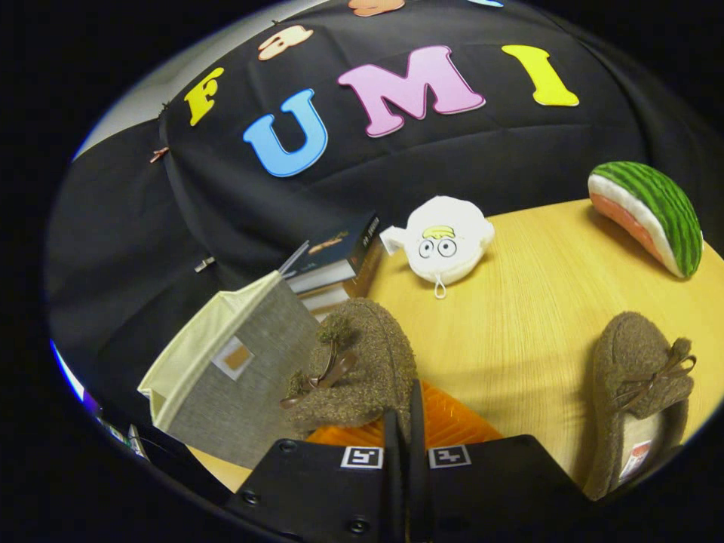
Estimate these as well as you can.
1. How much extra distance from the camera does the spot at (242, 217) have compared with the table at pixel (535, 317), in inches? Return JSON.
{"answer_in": 24.7}
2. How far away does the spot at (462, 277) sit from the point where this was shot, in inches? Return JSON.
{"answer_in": 14.8}
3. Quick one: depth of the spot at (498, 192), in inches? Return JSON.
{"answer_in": 23.3}
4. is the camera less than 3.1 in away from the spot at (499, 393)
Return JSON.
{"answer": false}
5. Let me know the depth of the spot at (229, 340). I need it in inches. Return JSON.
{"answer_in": 8.0}
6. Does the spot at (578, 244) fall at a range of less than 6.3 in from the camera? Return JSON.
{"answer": false}
